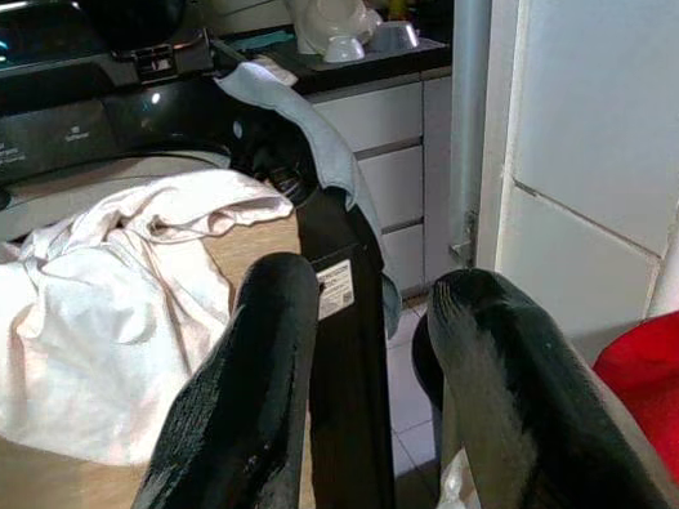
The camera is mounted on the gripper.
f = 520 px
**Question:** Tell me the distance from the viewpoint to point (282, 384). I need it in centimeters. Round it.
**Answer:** 6 cm

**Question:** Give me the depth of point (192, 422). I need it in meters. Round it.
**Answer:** 0.06 m

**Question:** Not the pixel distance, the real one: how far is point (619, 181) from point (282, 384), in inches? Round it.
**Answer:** 10 in

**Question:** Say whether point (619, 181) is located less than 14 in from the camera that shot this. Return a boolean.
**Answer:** true

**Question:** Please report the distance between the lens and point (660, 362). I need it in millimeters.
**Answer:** 255 mm

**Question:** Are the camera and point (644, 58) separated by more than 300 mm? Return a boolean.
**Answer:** false

